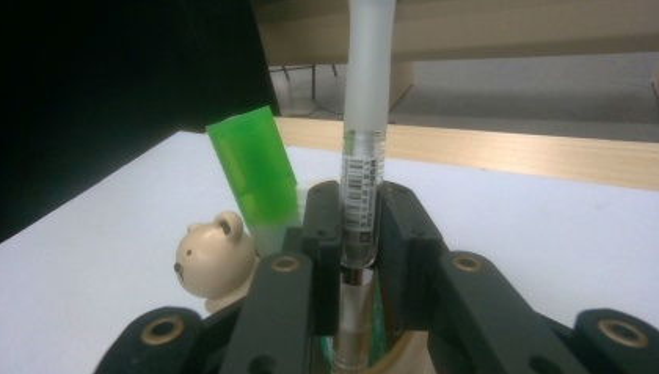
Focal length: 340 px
distance from camera to the green marker located at (256, 181)? 123 millimetres
Relative to the camera, is the grey-white pen located at (366, 117) nearer than the surface at (338, 153)? yes
I'm wondering how far the surface at (597, 220) is from the green marker located at (256, 181). 211 millimetres
Can you measure the grey-white pen located at (366, 117) to the surface at (532, 76)? 2086 millimetres
Tell me the distance from the viewpoint to the surface at (579, 165). 281 millimetres
Determine whether the surface at (41, 79) is positioned at a distance of less than 1100 millimetres from the camera. yes
I need to know which is nearer the camera, the surface at (532, 76) or the surface at (313, 252). the surface at (313, 252)
